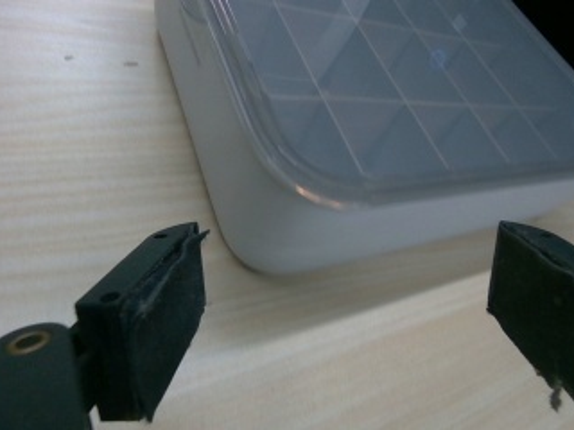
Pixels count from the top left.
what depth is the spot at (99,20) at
262 mm
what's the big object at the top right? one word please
box
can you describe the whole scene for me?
a whitish box with rounded corners and a see-through lid sits on a light wood-grain surface, running off the top and right of the frame. its inside looks divided into a grid of greyish compartments. two dark gripper fingers reach in from the lower left and the right edge, with nothing held between them.
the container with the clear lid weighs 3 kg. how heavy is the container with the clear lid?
3 kg
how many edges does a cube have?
12 edges
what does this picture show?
a close-up from a gripper camera of a pale plastic box with a clear lid and a grid of compartments, sitting on a light wood-look surface.
